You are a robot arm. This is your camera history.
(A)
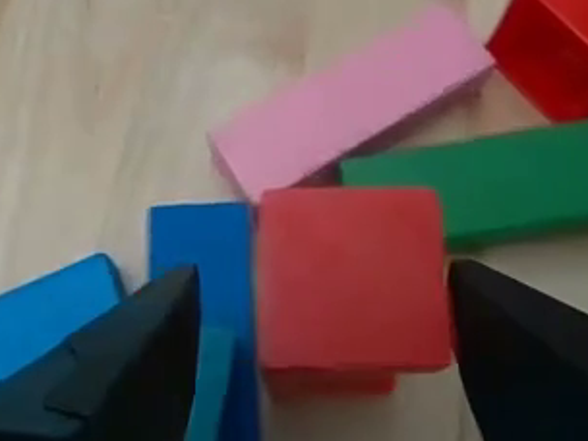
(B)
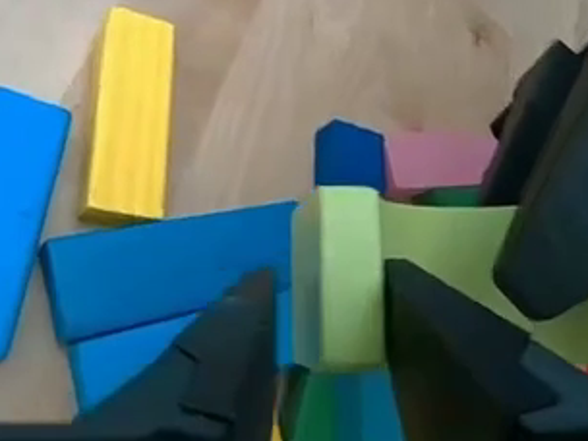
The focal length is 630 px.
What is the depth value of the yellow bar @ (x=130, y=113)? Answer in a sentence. It's roughly 19.8 centimeters from the lens.
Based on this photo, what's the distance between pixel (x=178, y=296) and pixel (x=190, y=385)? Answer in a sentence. My estimate is 12.8 centimeters.
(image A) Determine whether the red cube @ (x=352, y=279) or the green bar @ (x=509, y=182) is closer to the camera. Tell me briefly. The red cube, it seems.
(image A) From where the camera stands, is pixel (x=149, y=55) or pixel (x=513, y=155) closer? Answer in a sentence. It looks like pixel (x=513, y=155) is nearer.
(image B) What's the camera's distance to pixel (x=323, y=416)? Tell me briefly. Roughly 20.5 centimeters from the viewpoint.
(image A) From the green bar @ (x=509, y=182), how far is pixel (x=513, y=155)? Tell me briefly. Roughly 0.7 centimeters in a straight line.
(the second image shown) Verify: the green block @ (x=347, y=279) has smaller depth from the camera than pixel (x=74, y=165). Yes
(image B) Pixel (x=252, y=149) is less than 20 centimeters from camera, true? No
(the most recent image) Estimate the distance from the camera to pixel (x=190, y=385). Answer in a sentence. Pixel (x=190, y=385) sits about 6.5 centimeters away.
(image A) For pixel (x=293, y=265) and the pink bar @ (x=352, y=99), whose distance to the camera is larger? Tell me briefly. the pink bar @ (x=352, y=99)
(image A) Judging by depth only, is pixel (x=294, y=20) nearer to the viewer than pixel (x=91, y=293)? No
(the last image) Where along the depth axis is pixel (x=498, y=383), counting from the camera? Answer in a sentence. The camera is 6.7 centimeters from pixel (x=498, y=383).
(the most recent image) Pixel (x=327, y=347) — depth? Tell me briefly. Looks like 10.0 centimeters.
